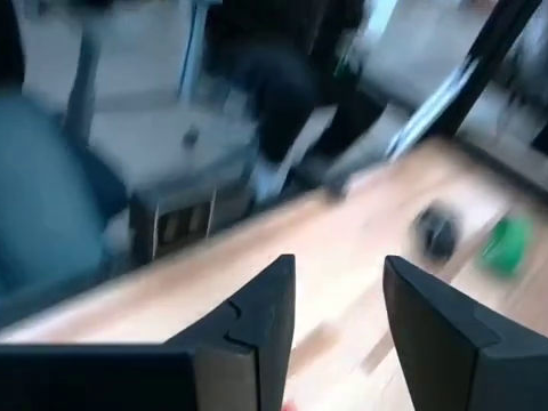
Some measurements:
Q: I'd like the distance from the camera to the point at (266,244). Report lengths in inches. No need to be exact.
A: about 12 in
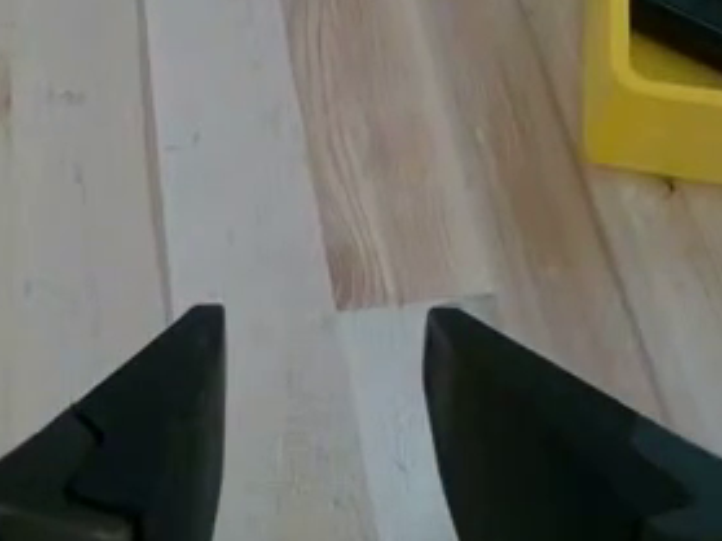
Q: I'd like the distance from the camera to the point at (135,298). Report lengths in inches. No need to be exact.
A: about 9 in
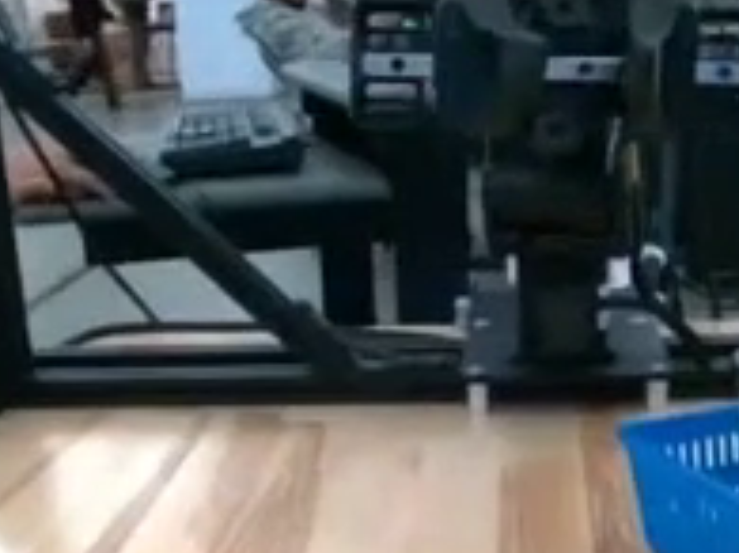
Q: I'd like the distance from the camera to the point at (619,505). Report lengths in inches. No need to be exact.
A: about 24 in
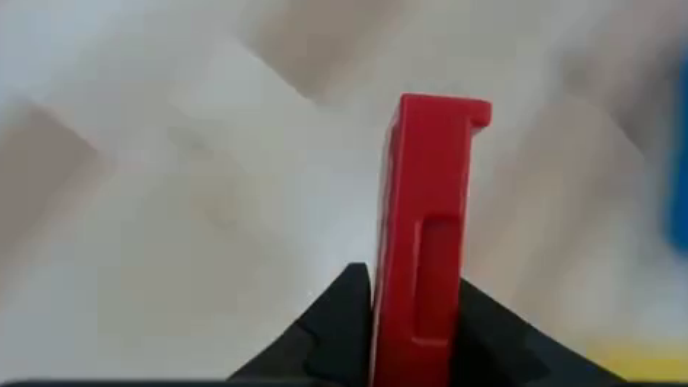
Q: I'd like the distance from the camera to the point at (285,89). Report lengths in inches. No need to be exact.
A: about 8 in
